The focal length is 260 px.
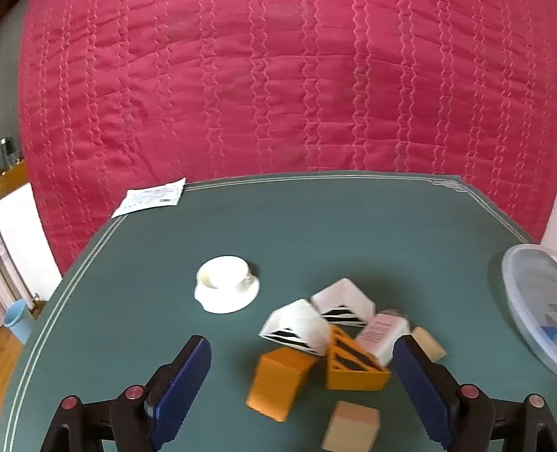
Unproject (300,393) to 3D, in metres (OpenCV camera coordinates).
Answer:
(0.013, 0.116, 0.155)

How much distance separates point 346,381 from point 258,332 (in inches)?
3.46

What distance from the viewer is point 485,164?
50.1cm

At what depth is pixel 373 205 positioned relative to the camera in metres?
0.399

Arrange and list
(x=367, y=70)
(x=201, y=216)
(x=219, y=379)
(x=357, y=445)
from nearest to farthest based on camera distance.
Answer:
(x=357, y=445) → (x=219, y=379) → (x=201, y=216) → (x=367, y=70)

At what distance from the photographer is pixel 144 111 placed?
1.556 feet

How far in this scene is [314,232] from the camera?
336 millimetres

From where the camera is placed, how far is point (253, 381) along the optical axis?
0.151m

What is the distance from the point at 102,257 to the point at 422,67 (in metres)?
0.681

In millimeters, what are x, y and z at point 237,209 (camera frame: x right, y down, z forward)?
(-65, -27, 411)

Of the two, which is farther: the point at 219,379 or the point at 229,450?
the point at 219,379

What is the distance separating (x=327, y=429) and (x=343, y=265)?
0.176 metres

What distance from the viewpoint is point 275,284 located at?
0.842 feet

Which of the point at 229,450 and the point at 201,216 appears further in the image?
the point at 201,216

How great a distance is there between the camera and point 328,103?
47.8cm

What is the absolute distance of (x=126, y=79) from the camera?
43.8 centimetres

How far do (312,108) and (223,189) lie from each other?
236mm

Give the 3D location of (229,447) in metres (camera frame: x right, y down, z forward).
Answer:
(-0.036, 0.139, 0.121)

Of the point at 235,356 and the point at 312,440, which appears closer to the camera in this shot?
the point at 312,440

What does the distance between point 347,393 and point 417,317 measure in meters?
0.102

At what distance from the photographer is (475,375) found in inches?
5.48

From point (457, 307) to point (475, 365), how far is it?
0.068 meters

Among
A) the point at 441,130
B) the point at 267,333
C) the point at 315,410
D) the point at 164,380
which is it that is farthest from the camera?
the point at 441,130
